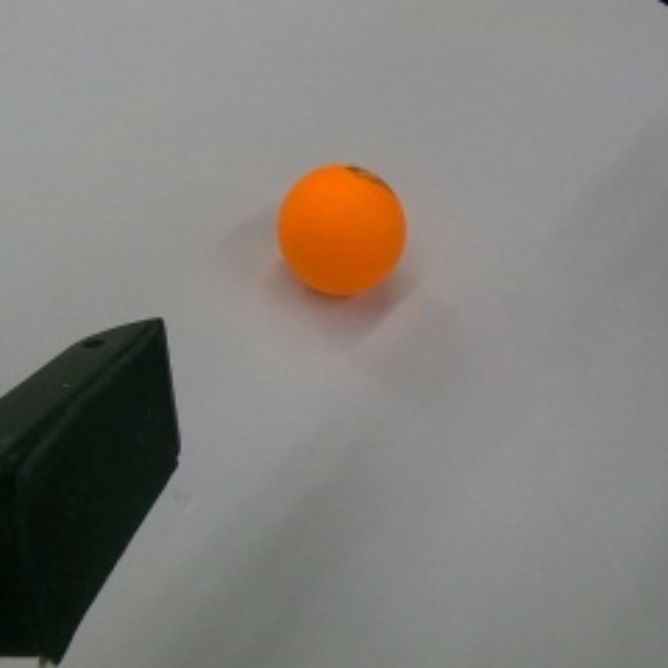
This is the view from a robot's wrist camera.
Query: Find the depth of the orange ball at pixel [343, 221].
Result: Roughly 17.7 centimetres from the viewpoint.
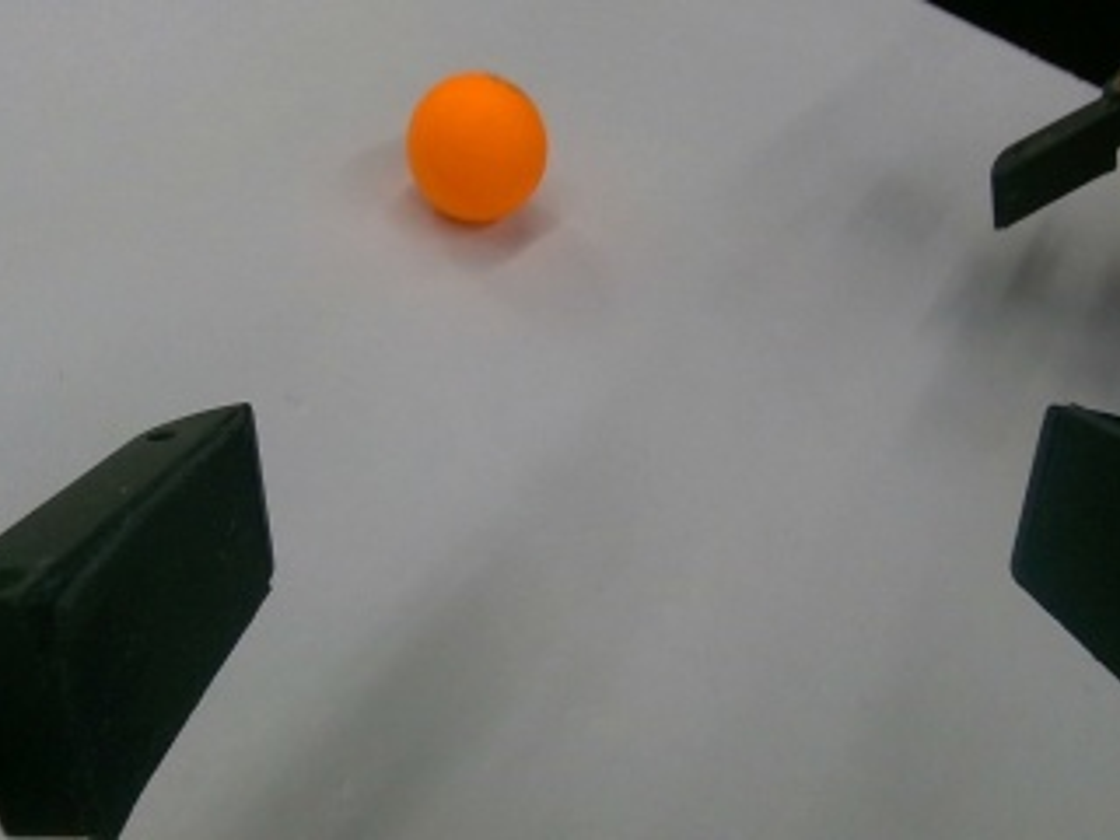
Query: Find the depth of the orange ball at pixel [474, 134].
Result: Roughly 20.2 centimetres from the viewpoint.
